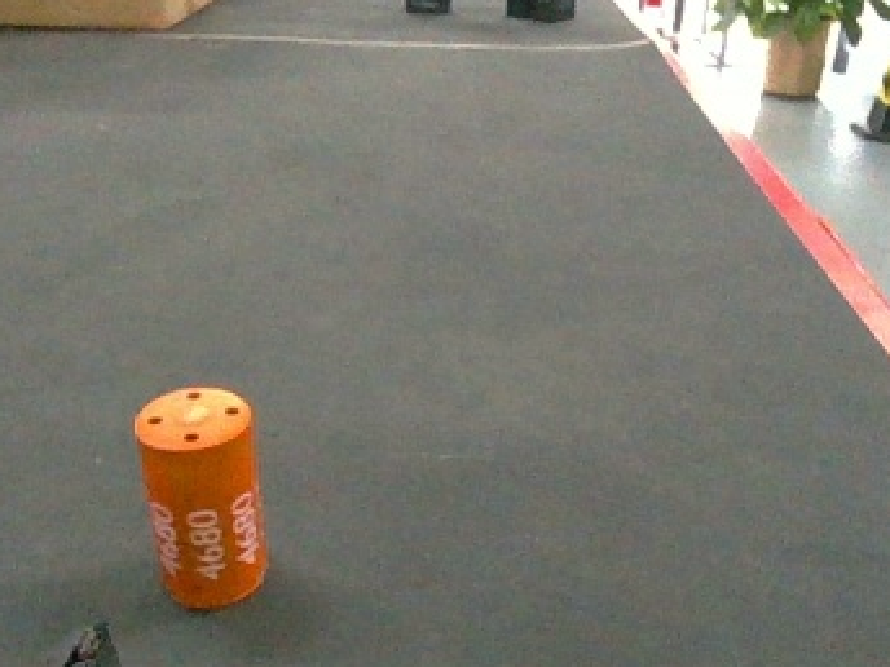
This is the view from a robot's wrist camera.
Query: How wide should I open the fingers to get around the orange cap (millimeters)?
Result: About 42mm
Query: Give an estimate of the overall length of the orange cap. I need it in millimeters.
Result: About 89mm
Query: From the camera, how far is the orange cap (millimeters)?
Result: About 392mm
